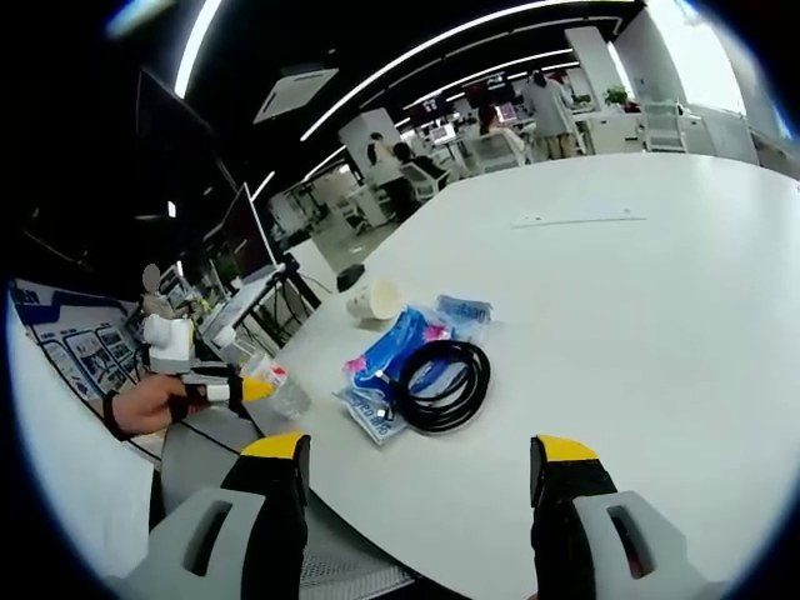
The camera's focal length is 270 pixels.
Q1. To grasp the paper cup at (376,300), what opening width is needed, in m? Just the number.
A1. 0.058

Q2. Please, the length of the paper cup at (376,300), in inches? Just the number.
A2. 3.7

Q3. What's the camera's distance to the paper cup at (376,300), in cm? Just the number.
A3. 44.0

